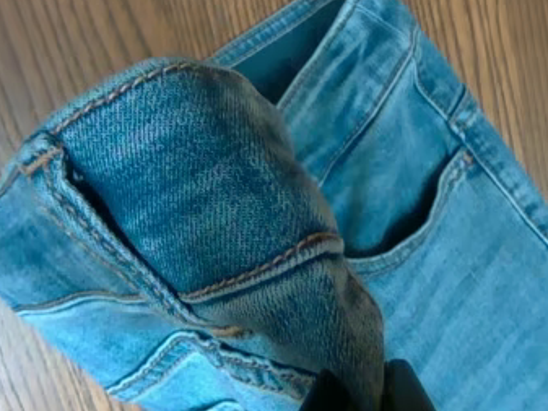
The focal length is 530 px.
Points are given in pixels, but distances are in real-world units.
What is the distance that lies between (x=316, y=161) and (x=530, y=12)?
14.1 centimetres

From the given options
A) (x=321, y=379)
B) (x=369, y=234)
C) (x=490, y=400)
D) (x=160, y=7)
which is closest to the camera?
(x=321, y=379)

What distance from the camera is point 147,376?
25.5cm

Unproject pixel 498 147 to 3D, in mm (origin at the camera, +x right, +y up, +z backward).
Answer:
(119, 31, -266)

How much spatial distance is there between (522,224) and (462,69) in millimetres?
92

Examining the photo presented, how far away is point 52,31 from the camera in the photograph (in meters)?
0.242

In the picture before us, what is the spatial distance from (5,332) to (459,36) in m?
0.256

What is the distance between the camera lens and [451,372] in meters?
0.282

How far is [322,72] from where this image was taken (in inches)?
9.72

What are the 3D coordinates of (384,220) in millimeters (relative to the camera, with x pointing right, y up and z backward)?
(56, -7, -264)

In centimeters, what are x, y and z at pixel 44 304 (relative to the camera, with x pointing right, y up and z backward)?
(-9.6, -4.2, -24.7)

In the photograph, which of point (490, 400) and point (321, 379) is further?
point (490, 400)

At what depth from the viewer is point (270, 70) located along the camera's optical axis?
0.247m

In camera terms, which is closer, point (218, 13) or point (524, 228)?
point (218, 13)

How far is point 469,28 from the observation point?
0.257 metres

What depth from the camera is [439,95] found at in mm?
257

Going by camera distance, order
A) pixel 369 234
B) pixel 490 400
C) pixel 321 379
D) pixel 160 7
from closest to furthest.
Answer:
pixel 321 379, pixel 160 7, pixel 369 234, pixel 490 400

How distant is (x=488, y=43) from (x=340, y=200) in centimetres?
11.4

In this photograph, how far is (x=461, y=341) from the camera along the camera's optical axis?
28.0 centimetres

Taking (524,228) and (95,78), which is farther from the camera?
(524,228)

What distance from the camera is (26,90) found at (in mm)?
245

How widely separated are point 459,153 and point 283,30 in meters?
0.107

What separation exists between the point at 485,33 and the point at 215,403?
0.226 m
